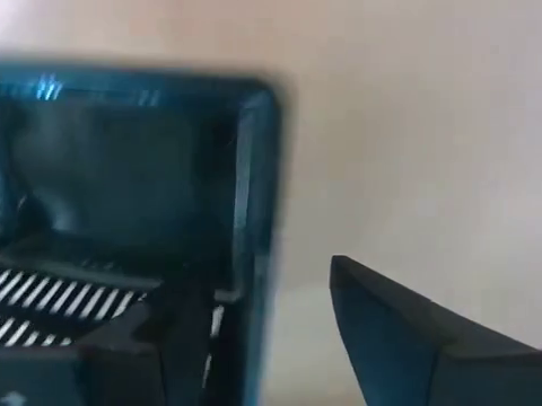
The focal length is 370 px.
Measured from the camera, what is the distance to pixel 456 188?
178 millimetres

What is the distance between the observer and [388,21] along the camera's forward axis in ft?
0.504

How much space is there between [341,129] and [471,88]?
56 mm

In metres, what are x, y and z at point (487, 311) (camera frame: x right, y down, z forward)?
(0.113, 0.058, 0.201)

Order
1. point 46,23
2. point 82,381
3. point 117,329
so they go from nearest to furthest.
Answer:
point 82,381 → point 117,329 → point 46,23

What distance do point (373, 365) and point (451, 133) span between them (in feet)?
0.408

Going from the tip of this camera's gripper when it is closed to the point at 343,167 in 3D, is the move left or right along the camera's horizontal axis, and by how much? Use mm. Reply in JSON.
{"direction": "right", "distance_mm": 33}

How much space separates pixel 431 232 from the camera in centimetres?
18.6

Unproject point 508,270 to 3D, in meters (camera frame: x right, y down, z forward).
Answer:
(0.119, 0.034, 0.192)

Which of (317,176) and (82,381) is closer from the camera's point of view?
(82,381)

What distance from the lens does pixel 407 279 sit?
195 mm

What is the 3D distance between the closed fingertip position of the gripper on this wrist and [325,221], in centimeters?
7.9

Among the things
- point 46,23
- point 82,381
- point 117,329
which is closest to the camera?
point 82,381

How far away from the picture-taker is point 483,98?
164 millimetres

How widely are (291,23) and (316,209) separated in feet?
0.276

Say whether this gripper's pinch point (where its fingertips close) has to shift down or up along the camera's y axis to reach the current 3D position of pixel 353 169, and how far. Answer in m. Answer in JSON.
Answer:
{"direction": "up", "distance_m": 0.036}

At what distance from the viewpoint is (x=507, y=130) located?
16.9cm

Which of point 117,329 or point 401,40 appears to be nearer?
point 117,329

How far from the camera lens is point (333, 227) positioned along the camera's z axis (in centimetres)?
18.5

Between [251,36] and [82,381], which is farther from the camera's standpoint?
[251,36]

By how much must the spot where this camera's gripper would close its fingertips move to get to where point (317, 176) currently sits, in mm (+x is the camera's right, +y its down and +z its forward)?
(21, -33, 66)

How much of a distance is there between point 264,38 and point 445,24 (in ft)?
0.241

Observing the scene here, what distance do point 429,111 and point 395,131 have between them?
0.016 m

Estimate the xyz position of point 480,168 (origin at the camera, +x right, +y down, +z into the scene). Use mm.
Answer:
(95, -16, 175)

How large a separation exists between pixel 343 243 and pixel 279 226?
0.110 ft

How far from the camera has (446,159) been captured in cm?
17.3

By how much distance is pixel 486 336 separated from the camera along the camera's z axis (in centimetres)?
6.4
